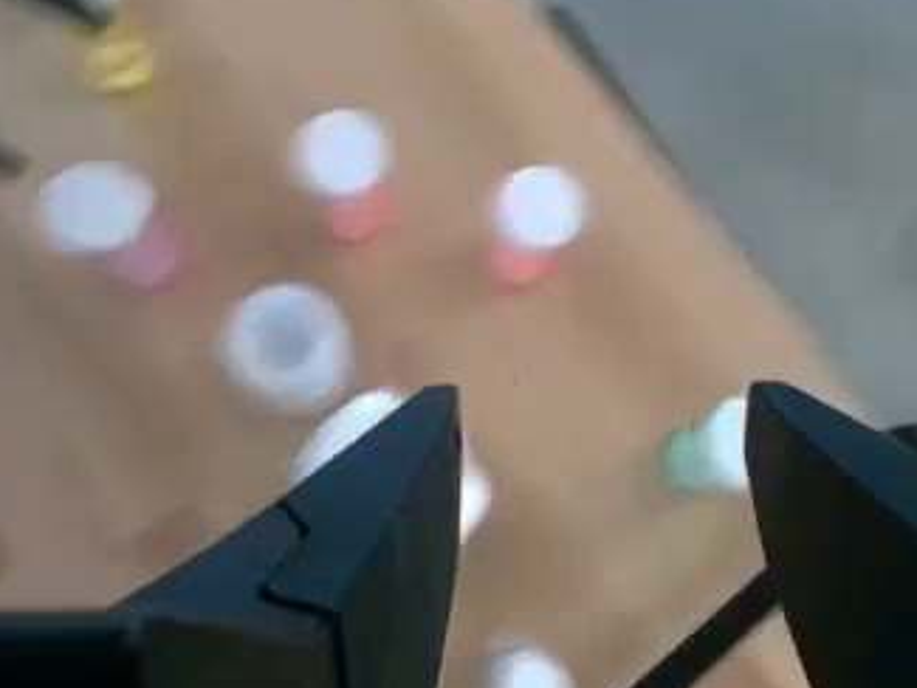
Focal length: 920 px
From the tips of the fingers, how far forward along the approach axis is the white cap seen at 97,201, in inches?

6.4in

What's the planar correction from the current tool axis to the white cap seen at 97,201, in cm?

Left by 13.9cm, down by 2.1cm

